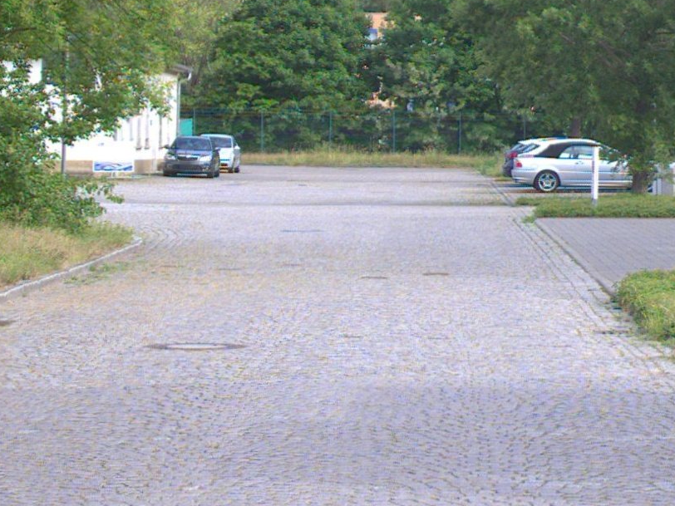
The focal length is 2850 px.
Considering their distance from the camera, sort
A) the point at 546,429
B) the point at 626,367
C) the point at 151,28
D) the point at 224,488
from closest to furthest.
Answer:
1. the point at 224,488
2. the point at 546,429
3. the point at 626,367
4. the point at 151,28

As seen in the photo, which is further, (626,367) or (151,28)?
(151,28)

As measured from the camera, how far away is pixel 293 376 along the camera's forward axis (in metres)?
17.6

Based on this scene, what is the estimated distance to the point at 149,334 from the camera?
2197cm

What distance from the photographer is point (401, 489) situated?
12.0 meters

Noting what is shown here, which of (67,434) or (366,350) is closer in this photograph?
(67,434)

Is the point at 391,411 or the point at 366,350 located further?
the point at 366,350

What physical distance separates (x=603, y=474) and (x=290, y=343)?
850cm

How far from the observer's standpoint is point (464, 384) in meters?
17.0

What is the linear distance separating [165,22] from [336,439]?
23.8 m

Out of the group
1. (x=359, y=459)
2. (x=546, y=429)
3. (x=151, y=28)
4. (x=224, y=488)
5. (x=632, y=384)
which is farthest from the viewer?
(x=151, y=28)

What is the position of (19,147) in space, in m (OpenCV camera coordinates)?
(-4.12, -1.37, 37.28)

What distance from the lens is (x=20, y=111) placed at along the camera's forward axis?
123 ft

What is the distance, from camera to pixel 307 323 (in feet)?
75.6

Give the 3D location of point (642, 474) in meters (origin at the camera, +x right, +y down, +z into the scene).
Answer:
(1.34, 0.97, 12.54)

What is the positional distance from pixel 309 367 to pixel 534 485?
21.0 ft

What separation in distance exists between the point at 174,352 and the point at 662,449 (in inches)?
270

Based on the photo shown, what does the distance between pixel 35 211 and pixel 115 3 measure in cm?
374

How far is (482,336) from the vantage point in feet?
71.7

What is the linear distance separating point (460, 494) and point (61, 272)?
1825 centimetres

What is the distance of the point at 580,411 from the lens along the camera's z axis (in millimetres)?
15361

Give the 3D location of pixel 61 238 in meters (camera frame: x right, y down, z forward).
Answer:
(-3.13, -0.17, 32.56)

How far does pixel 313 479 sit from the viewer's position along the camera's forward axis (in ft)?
40.7
